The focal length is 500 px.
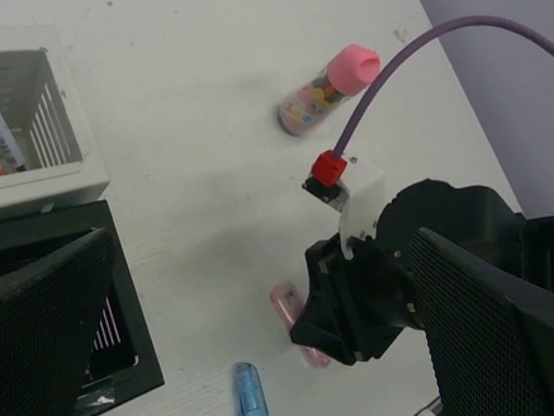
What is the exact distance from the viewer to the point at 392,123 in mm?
652

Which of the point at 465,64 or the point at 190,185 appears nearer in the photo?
the point at 190,185

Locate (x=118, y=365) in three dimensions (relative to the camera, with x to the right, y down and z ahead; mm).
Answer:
(-93, 92, 295)

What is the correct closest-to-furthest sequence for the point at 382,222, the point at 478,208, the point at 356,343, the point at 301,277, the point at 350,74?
the point at 478,208 → the point at 382,222 → the point at 356,343 → the point at 350,74 → the point at 301,277

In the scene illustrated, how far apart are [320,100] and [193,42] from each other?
151mm

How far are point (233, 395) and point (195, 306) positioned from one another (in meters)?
0.080

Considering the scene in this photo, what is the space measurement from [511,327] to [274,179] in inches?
17.04

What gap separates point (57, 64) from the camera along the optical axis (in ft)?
0.954

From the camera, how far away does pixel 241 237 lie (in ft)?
1.556

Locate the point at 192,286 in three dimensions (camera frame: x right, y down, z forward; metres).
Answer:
(-0.073, 0.067, 0.433)

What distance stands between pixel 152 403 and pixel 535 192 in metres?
0.658

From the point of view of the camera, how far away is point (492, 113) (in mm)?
795

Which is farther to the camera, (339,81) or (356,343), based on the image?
(339,81)

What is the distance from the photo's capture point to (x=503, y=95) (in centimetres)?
77.3

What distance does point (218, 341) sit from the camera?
1.409 feet

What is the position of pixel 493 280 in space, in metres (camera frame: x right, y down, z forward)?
(0.045, 0.015, 0.102)

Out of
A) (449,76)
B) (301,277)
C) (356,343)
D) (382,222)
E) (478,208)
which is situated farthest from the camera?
(449,76)

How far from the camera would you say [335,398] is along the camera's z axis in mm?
473

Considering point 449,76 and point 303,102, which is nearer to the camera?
point 303,102

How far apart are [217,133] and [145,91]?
0.081m

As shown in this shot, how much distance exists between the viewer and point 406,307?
351 mm

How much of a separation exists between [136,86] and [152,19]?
0.086 meters

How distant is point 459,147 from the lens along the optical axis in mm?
717
